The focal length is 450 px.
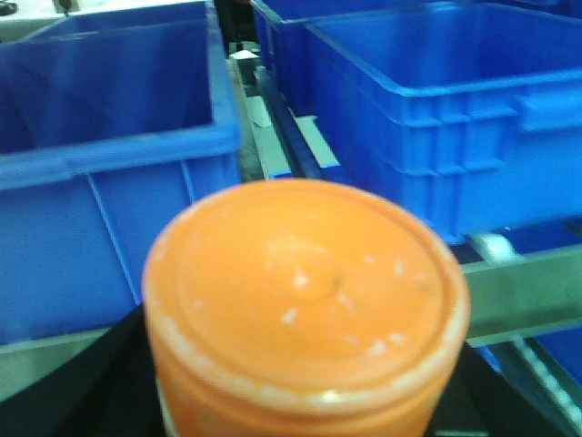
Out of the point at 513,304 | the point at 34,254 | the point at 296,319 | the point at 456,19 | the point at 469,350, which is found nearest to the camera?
the point at 296,319

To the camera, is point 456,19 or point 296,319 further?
point 456,19

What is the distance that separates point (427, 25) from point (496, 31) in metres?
0.102

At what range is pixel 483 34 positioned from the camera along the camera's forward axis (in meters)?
0.721

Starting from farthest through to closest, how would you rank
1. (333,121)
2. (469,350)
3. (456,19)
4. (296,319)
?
(456,19) > (333,121) > (469,350) > (296,319)

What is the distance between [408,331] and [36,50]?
0.730m

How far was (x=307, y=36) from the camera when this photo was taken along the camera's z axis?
69.1 centimetres

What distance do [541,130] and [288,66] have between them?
1.489ft

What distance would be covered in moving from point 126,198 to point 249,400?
27.2 centimetres

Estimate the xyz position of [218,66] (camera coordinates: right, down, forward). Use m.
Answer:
(-0.058, -0.125, 0.427)

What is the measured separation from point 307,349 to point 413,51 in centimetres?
75.0

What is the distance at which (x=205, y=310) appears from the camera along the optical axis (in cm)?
7.6

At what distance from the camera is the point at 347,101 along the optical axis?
51.9 cm

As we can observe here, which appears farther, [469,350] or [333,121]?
[333,121]

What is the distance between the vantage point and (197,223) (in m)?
0.092

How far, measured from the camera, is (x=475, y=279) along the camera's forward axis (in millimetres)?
400

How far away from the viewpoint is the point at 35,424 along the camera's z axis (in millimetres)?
67

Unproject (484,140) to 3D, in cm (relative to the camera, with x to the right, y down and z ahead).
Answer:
(17.8, -5.0, 39.0)

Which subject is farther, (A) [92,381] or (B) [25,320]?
(B) [25,320]

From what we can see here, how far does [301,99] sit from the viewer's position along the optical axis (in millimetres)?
769

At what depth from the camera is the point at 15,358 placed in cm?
36.5

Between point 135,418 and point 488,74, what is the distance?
0.773 meters

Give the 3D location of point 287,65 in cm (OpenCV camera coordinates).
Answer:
(1.4, -22.4, 75.4)
